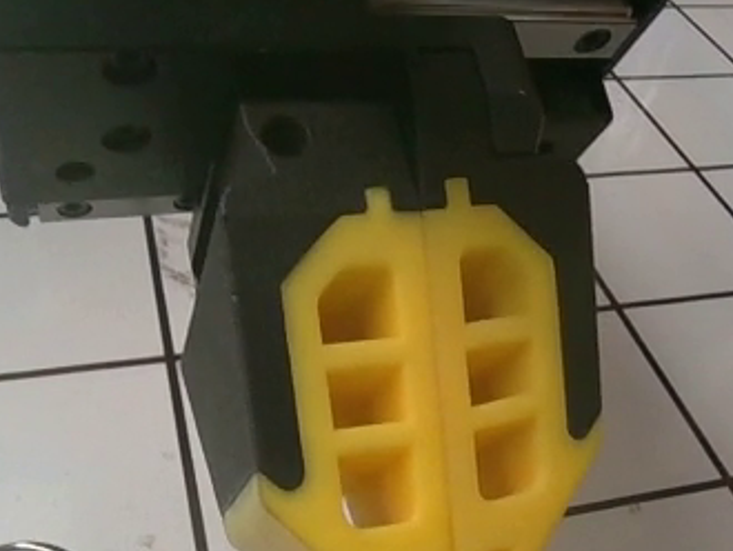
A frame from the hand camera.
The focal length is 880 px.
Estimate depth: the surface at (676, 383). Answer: about 36.7 centimetres
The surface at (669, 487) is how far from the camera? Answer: about 32.4 centimetres
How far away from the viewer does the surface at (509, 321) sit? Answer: about 12.1 centimetres
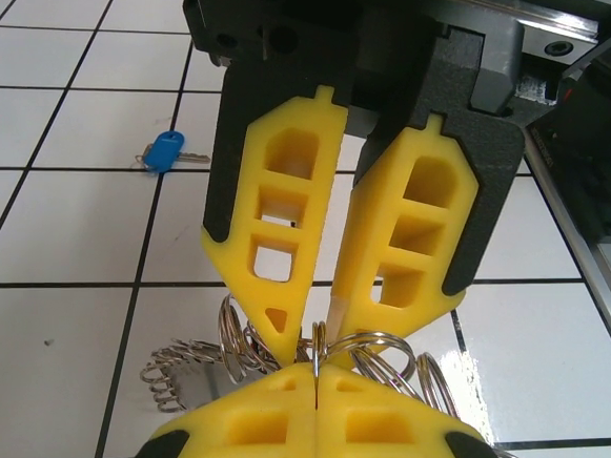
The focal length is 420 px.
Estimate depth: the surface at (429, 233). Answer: about 9.5 centimetres
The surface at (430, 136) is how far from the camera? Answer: about 8.8 centimetres
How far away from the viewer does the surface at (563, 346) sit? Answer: about 25.3 centimetres
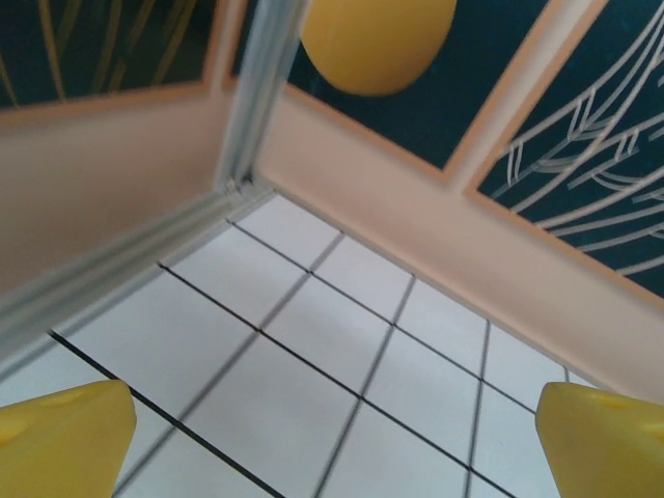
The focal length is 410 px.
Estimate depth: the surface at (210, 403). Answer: about 28.0 centimetres
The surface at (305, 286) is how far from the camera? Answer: about 40.5 centimetres
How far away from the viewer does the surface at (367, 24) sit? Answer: about 43.0 centimetres
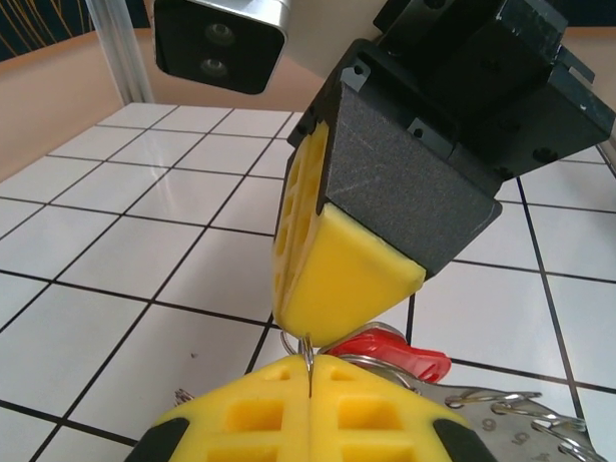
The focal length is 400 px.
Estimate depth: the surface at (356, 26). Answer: about 13.1 centimetres
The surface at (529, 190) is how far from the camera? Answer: about 41.2 centimetres
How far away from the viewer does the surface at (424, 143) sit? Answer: about 11.1 centimetres
